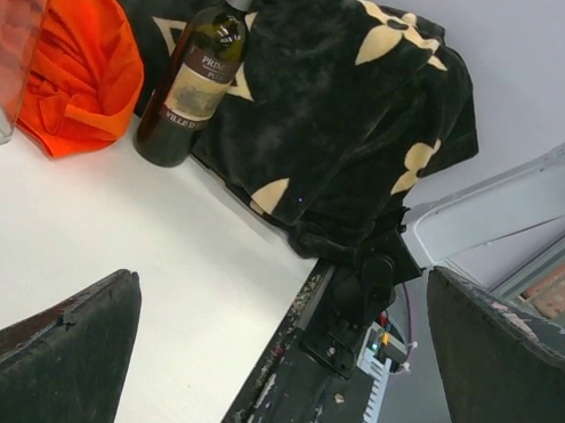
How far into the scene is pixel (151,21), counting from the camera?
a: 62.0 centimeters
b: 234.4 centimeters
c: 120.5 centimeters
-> a
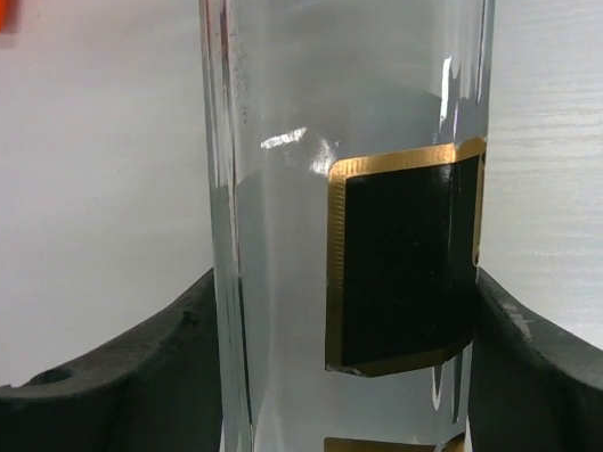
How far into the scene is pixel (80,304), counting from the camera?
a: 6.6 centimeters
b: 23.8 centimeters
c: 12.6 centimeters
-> b
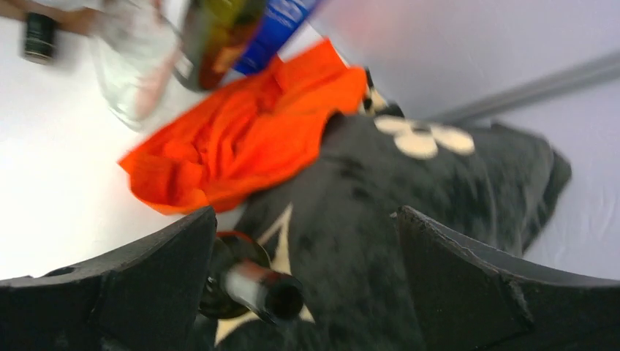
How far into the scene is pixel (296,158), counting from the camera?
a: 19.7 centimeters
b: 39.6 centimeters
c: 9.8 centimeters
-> b
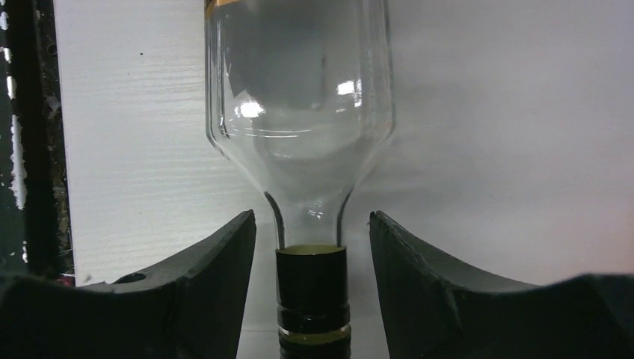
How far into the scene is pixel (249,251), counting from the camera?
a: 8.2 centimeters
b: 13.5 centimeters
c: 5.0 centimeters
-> b
